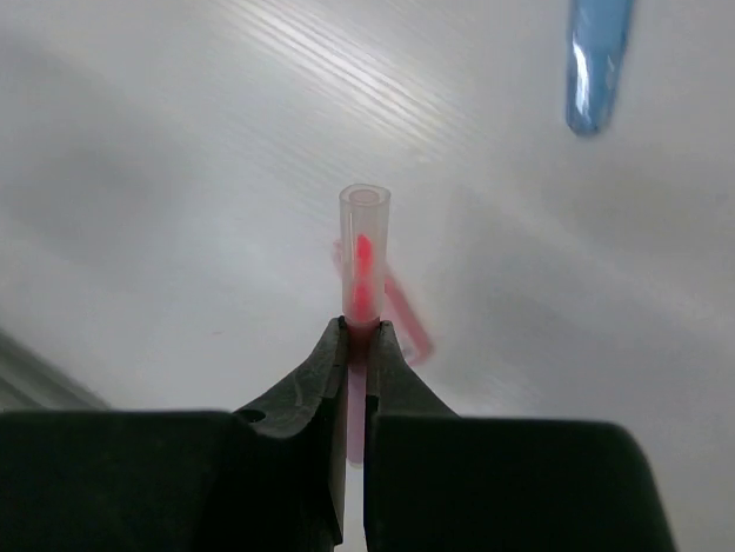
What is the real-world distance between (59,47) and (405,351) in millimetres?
282

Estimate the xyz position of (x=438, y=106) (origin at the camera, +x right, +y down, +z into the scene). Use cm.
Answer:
(3.8, -9.0, 24.2)

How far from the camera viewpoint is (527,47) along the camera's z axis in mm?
225

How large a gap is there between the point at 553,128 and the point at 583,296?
9.2cm

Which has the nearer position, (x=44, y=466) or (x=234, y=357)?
(x=44, y=466)

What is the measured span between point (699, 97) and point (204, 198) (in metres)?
0.274

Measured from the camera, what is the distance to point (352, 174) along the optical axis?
10.36 inches

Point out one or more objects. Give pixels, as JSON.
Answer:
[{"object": "thin pink pen", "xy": [365, 244]}]

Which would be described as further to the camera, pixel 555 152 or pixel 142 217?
pixel 142 217

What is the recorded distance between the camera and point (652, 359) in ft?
0.825

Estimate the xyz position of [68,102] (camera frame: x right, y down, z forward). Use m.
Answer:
(-0.189, -0.109, 0.293)

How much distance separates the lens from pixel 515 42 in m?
0.226

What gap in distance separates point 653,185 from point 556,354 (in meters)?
0.105

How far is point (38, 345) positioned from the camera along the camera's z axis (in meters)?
0.355

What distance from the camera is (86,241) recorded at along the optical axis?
1.044 feet

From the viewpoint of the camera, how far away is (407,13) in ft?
0.767

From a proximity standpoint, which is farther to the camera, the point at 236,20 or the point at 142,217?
the point at 142,217

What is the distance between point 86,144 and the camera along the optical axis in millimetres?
298
